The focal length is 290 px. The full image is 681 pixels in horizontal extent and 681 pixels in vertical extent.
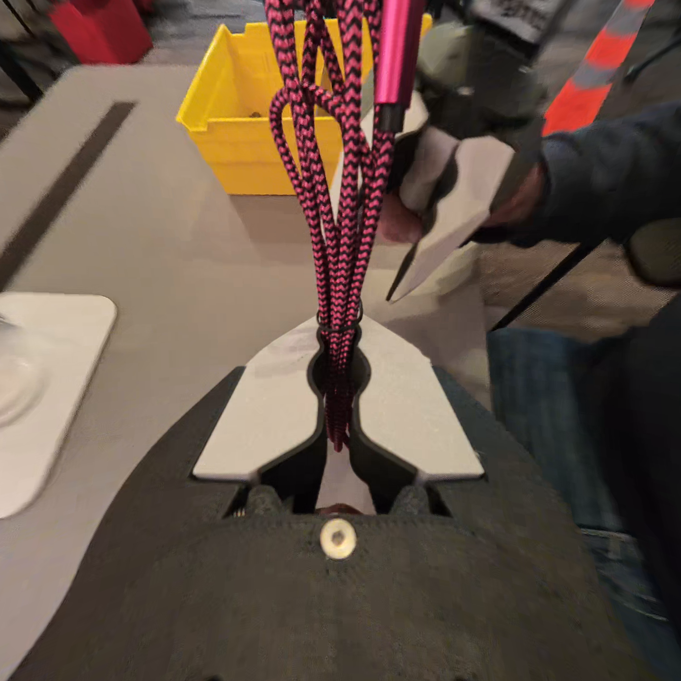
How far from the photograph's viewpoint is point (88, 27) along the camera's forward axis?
169.2 cm

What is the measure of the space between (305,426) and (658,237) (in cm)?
38.1

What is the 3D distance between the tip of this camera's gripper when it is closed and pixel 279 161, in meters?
0.296

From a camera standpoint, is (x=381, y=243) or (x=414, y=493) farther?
(x=381, y=243)

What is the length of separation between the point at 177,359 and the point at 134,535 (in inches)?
11.31

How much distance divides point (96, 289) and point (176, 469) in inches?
15.53

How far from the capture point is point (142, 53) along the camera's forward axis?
1.980 meters

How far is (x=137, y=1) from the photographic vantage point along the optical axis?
222.8 cm

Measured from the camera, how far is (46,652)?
0.041m

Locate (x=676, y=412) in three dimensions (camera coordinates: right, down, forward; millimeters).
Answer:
(241, 52, 205)

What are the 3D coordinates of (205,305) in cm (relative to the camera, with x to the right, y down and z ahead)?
(-15.6, -4.1, 33.1)

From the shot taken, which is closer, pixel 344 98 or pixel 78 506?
pixel 344 98

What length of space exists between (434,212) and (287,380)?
0.103m

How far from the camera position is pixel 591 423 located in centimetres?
27.3

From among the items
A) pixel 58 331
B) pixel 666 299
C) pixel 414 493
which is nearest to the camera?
pixel 414 493

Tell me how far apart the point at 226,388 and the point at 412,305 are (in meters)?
0.264

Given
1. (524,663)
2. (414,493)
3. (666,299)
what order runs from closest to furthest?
(524,663)
(414,493)
(666,299)

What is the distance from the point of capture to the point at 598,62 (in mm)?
866

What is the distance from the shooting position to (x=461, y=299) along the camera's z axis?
0.317 metres

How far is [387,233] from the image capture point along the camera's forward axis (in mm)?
210

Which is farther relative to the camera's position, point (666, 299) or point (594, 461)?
point (666, 299)

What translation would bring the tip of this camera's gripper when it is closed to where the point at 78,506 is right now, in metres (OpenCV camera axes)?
(-0.232, 0.157, 0.110)

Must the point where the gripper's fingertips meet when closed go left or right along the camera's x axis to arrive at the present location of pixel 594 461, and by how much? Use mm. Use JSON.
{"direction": "right", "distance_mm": 230}

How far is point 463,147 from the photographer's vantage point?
14.2 cm

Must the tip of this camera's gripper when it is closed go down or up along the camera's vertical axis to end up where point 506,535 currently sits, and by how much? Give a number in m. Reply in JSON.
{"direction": "down", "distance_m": 0.047}

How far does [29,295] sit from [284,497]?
459 millimetres

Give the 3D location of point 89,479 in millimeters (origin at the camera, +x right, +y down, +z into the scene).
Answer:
(-229, 127, 261)
